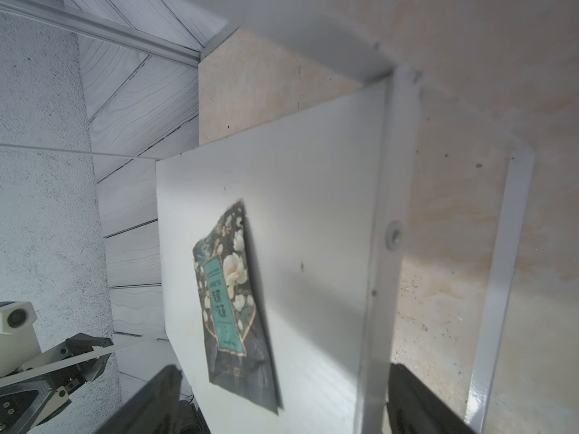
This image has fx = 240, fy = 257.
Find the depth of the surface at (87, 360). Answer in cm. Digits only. 30.5
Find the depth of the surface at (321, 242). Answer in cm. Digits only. 8.0
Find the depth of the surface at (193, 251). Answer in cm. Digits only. 18.7
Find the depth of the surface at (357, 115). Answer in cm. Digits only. 6.9
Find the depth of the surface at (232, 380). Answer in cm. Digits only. 13.8
